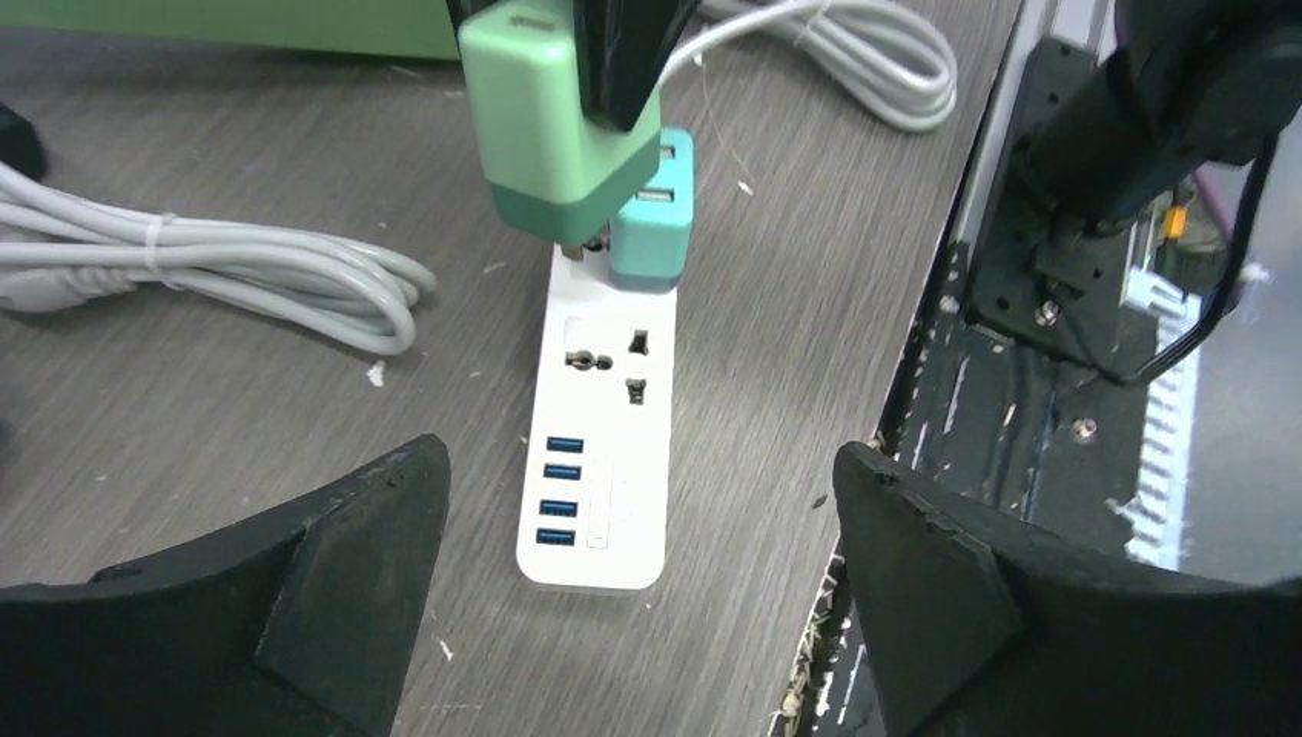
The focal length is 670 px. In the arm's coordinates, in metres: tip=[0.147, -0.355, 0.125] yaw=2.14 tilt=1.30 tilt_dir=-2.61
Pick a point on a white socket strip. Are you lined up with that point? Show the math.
White socket strip: at (594, 507)
Spot straight below the gripper: (610, 523)
Error right in the image ≈ -0.005 m
Error up in the image ≈ 0.005 m
Image right, in the arm's axes = (cos(yaw), sin(yaw)) = (cos(2.14), sin(2.14)) = (-0.539, 0.842)
Image up, in the arm's axes = (-sin(yaw), cos(yaw)) = (-0.842, -0.539)
Move = error right * image right + error up * image up = -0.005 * (-0.539, 0.842) + 0.005 * (-0.842, -0.539) = (-0.002, -0.007) m
New position = tip + move = (0.147, -0.355) + (-0.002, -0.007) = (0.145, -0.362) m
Distance to move = sqrt((-0.002)^2 + (-0.007)^2) = 0.007 m
Lined up (within 0.02 m)? 0.007 < 0.02, so yes
